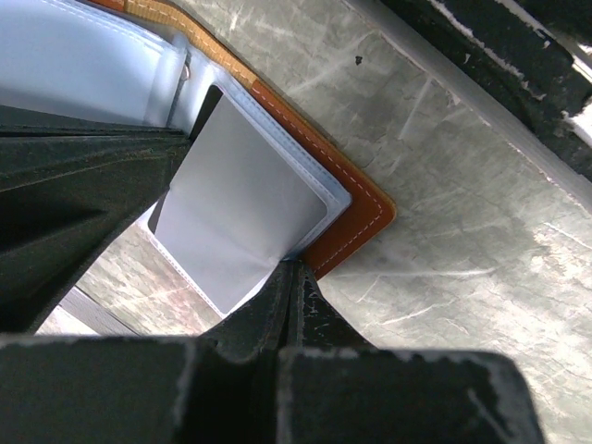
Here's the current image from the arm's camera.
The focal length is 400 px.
I want to know how far the surface at (79, 296) is from the camera. around 29.1 cm
What's the distance to the surface at (125, 265) from the camera position? around 23.3 cm
Give me the range from the camera to the surface at (415, 30). around 9.1 cm
In terms of distance from the camera, does the surface at (517, 57) exceed the surface at (326, 143)? (Y/N) N
Tell me the distance from the viewpoint to the surface at (429, 315). around 13.5 cm
